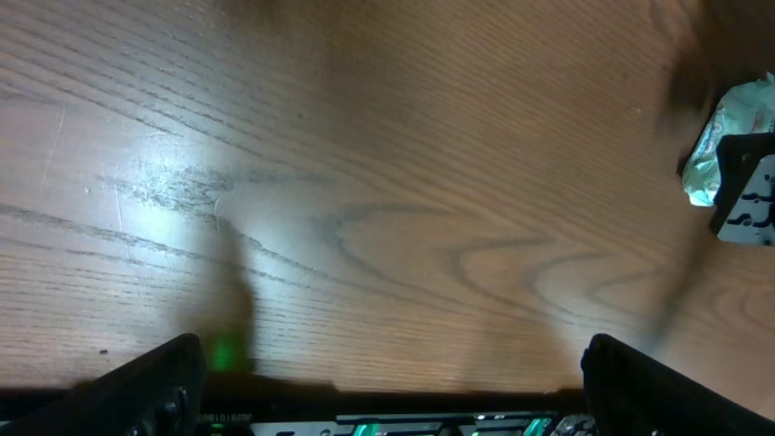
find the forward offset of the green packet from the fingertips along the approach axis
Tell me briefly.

Close to 27.6 centimetres.

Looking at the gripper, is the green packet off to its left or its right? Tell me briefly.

Right, I think.

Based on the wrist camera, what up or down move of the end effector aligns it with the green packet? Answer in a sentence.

Nudge it 0.4 centimetres up.

